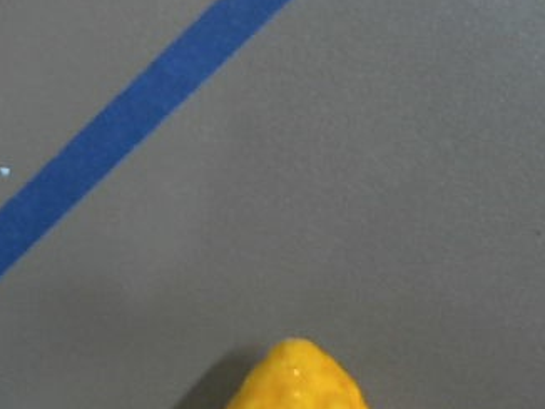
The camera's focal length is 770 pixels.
**Question:** distance from camera to the spot at (157, 389)?
**Answer:** 0.162 m

**Question:** Find the distance between the spot at (81, 80) and the camera.
**Answer:** 0.153 m

**Question:** does the camera sit more than 0.1 m from the spot at (168, 398)
**Answer:** yes

**Question:** Estimate depth: the spot at (423, 269).
**Answer:** 0.162 m

**Question:** How far away does the spot at (487, 211) sit from the point where this was shot?
**Answer:** 0.161 m

